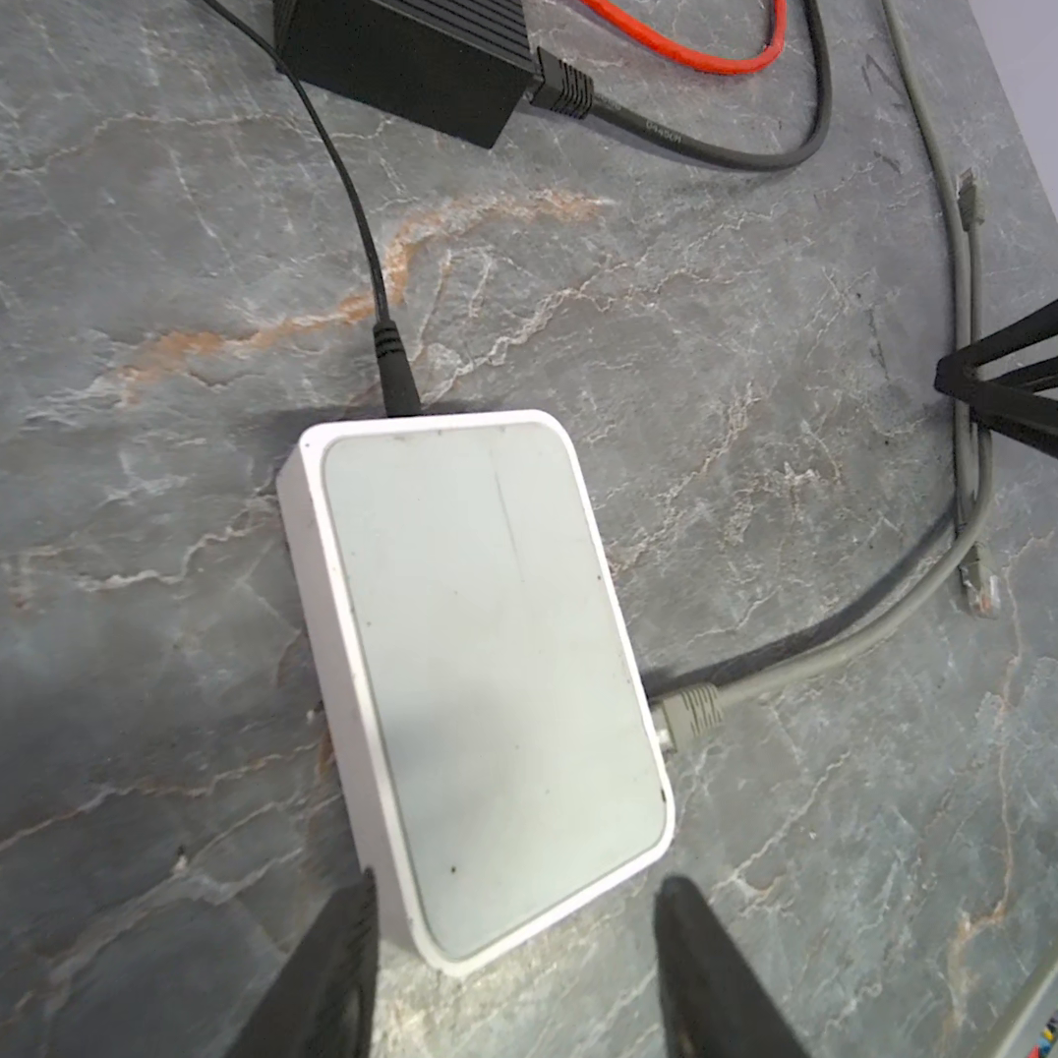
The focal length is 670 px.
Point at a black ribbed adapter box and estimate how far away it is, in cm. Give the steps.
Location: (407, 36)
Opposite edges: (281, 56), (530, 56)
Size in pixels = 530 - 281 = 249 px
Physical size ≈ 6.8 cm
Depth = focal length * physical size / size in pixels = 670 * 6.8 / 249 = 18.3 cm
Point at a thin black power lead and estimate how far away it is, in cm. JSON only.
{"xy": [394, 365], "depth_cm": 16.3}
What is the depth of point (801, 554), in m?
0.245
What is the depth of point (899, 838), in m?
0.234
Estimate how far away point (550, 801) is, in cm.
14.2
